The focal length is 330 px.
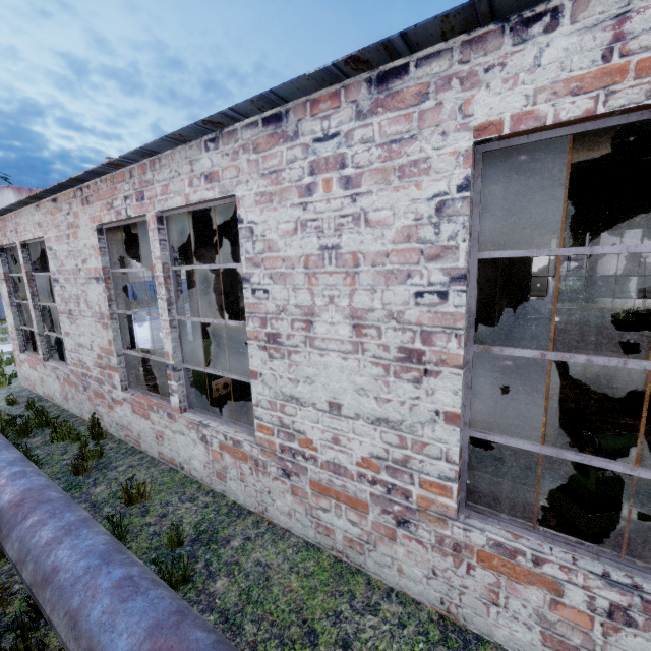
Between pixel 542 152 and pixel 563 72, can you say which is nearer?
pixel 563 72

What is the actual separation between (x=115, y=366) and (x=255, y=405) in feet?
12.6

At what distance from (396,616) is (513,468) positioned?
300 centimetres

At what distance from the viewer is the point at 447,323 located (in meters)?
2.71

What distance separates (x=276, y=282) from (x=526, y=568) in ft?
11.4

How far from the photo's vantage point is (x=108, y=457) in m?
6.16

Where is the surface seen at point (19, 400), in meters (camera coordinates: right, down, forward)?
(-8.58, 2.10, 9.14)

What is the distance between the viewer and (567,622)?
8.50ft

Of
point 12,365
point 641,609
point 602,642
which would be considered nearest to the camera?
point 641,609

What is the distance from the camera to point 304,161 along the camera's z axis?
3203 mm

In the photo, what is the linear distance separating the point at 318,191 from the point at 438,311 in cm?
162

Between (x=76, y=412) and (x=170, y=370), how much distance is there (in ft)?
15.6

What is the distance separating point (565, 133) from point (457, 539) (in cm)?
338

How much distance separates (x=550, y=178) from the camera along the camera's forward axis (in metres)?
4.96

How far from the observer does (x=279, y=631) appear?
123 inches

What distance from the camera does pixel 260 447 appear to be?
4328 mm

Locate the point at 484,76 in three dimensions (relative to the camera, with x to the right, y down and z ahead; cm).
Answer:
(111, -174, 228)

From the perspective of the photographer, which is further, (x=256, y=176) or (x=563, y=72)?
(x=256, y=176)

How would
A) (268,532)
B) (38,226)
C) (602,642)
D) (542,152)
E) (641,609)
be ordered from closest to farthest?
(641,609) → (602,642) → (542,152) → (268,532) → (38,226)

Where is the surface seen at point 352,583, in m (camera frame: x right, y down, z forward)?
(0.30, 2.82, 3.56)

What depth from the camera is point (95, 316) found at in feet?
21.3

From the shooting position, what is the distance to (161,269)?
491cm
